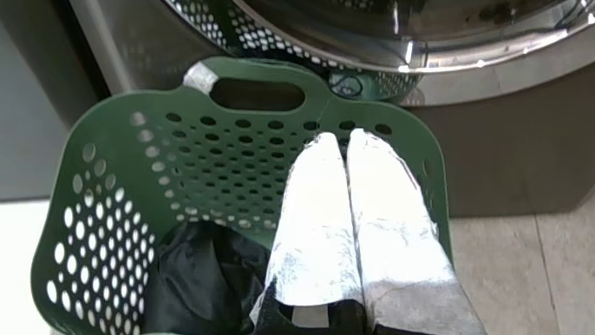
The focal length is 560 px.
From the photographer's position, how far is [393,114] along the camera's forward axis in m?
0.59

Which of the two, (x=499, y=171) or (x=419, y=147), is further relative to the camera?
(x=499, y=171)

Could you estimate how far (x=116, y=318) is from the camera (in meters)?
0.66

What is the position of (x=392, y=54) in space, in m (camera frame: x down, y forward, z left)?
(-0.108, 0.541, -0.090)

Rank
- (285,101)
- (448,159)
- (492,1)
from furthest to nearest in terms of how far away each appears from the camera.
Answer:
1. (448,159)
2. (285,101)
3. (492,1)

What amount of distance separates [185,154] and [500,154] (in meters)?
0.39

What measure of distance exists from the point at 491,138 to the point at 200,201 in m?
0.38

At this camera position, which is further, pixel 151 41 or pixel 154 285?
pixel 154 285

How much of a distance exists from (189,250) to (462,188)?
375 millimetres

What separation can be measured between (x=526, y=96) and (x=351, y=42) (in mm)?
209

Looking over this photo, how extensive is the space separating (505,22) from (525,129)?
18.2 cm

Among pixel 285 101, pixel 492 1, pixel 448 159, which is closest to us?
pixel 492 1

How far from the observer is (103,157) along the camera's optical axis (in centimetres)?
62.4

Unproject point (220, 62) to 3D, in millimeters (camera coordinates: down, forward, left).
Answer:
(-102, 555, 75)

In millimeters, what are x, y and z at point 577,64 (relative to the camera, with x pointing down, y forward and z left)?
(-99, 545, -269)

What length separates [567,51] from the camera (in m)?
0.53

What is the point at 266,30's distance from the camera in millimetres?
521

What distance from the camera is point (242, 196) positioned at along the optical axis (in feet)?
2.46

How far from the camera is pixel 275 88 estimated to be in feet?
1.90

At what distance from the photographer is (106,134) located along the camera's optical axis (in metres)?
0.61

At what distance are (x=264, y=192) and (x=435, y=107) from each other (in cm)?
25.1

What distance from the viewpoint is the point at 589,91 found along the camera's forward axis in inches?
23.79

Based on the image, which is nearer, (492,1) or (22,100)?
(492,1)
